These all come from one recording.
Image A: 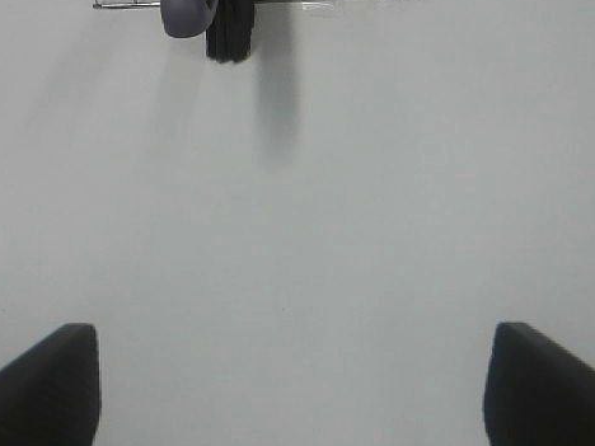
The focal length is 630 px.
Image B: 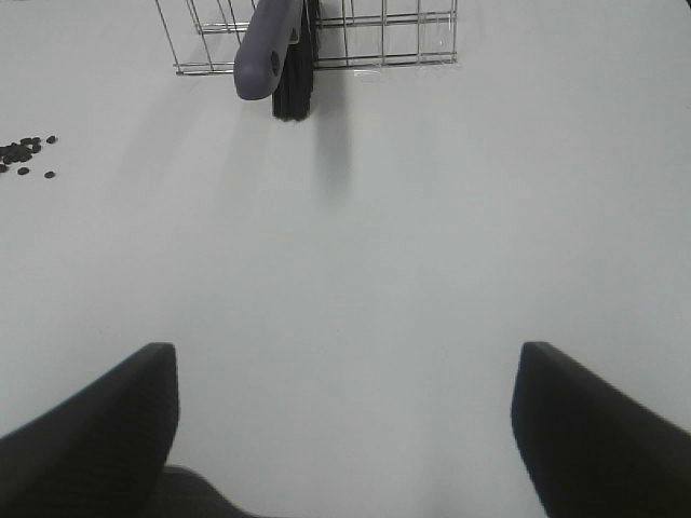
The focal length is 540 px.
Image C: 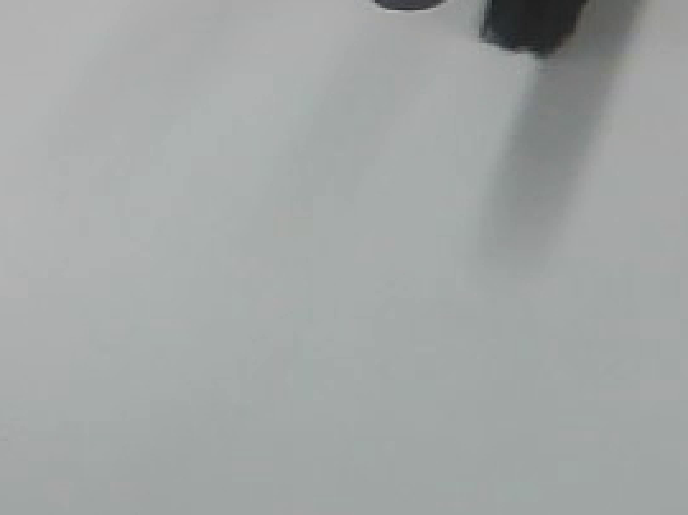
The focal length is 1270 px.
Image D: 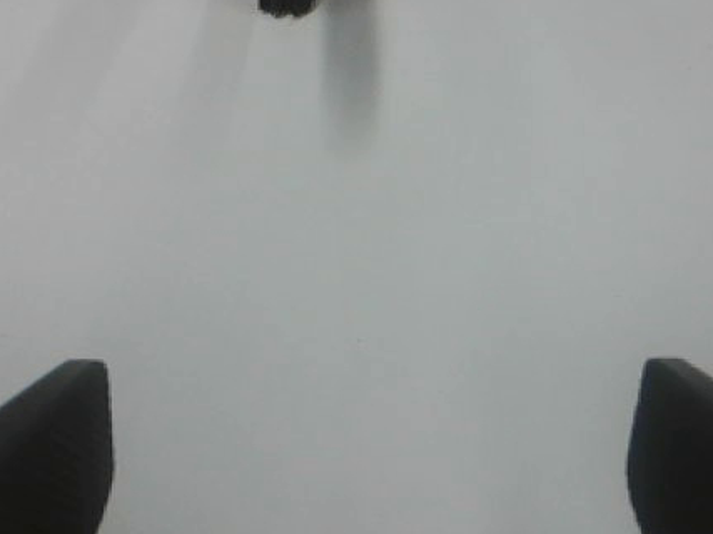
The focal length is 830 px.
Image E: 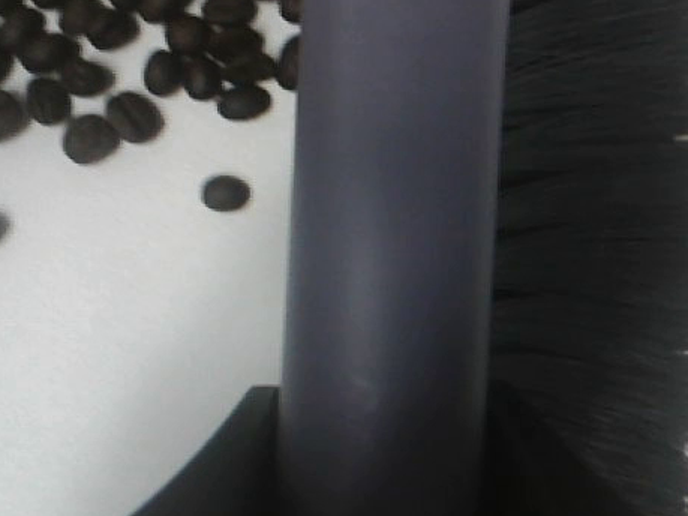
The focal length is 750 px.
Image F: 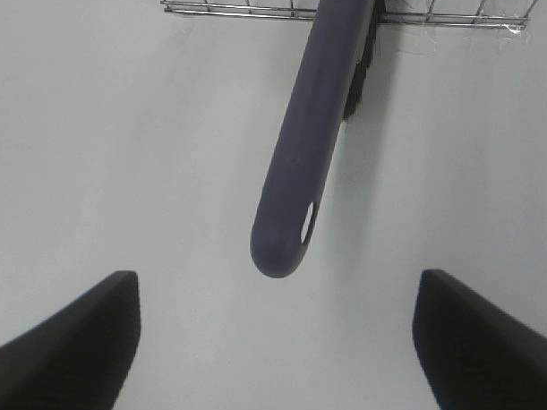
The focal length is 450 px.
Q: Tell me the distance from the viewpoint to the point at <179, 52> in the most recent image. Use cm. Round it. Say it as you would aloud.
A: thirty-eight centimetres
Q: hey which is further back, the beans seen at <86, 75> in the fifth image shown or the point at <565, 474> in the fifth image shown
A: the beans seen at <86, 75> in the fifth image shown
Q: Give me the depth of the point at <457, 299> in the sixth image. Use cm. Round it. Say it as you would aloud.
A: ten centimetres
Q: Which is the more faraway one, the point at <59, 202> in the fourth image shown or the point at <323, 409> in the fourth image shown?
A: the point at <59, 202> in the fourth image shown
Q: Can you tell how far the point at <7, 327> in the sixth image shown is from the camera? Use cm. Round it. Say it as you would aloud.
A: thirty-five centimetres
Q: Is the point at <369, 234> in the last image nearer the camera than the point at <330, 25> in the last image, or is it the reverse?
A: the point at <330, 25> in the last image
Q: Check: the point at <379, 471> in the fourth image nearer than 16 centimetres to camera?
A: nope
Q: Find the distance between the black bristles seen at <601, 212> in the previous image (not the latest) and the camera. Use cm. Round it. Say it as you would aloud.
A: fifteen centimetres
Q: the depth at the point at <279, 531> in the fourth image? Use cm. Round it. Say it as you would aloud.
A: thirty-four centimetres
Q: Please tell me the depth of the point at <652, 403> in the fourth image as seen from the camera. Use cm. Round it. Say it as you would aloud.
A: eleven centimetres
